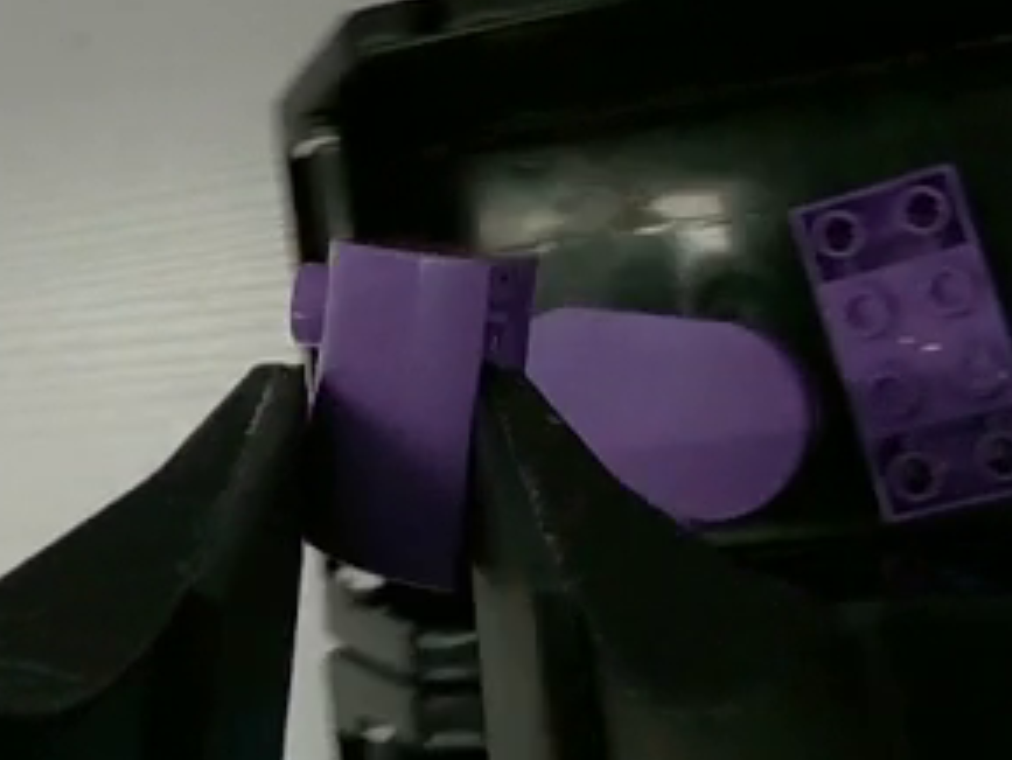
Q1. Once the photo is flipped top to bottom, which side of the frame holds the studded purple rectangle, left or right?
A1. right

Q2. Suppose a robot must pull the studded purple rectangle, not push it, so it lines up with the image centre. Which side of the studded purple rectangle should the gripper hold, left or right?
A2. left

